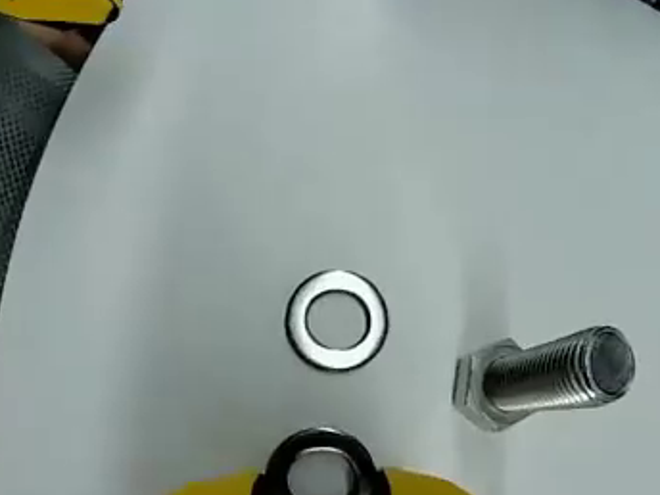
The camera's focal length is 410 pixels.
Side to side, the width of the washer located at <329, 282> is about 3.5 cm.
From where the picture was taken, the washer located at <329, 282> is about 14.4 cm away.
